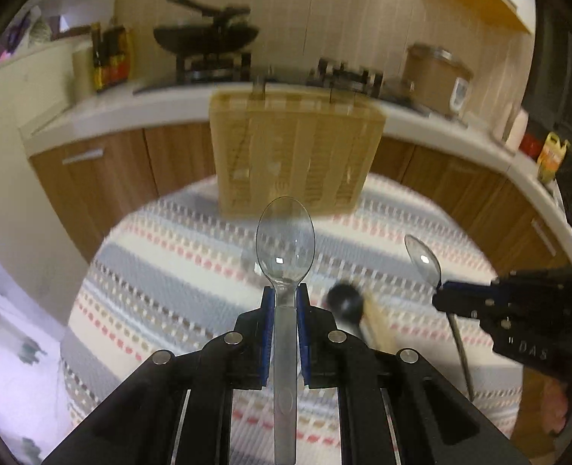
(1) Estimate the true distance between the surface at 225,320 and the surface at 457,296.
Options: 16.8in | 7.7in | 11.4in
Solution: 7.7in
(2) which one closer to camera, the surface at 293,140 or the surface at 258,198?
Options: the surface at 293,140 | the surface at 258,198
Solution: the surface at 293,140
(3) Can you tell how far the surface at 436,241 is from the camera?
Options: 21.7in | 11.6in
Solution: 11.6in
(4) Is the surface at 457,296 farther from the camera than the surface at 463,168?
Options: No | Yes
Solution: No
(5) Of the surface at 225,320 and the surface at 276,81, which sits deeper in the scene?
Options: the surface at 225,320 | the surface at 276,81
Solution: the surface at 276,81
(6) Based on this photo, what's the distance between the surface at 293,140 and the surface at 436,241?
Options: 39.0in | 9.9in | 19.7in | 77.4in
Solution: 9.9in
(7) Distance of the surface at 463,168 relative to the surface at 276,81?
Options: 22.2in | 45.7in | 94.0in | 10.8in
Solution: 22.2in
